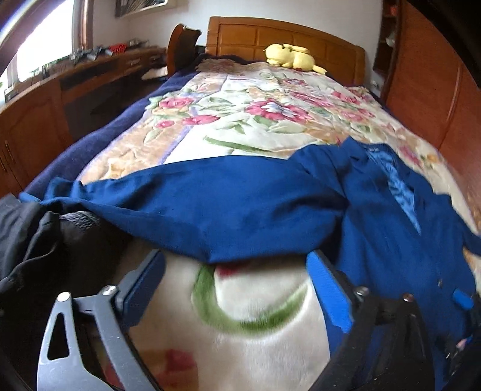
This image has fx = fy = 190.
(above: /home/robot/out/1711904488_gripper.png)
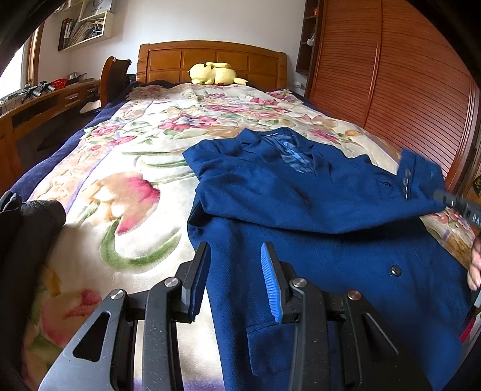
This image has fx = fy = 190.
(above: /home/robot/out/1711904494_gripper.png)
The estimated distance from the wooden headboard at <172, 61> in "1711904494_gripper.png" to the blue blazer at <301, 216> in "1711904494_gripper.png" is 1.73 metres.
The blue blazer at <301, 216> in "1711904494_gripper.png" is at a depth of 0.23 metres.
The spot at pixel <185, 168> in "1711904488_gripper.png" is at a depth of 0.23 metres.
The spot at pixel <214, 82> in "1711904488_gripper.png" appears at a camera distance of 0.70 metres.
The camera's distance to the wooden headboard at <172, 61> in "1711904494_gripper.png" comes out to 1.22 metres.
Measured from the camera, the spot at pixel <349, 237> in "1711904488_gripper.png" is 0.17 metres away.
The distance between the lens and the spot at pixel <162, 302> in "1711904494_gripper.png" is 0.06 metres.
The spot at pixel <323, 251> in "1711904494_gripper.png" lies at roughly 0.20 metres from the camera.
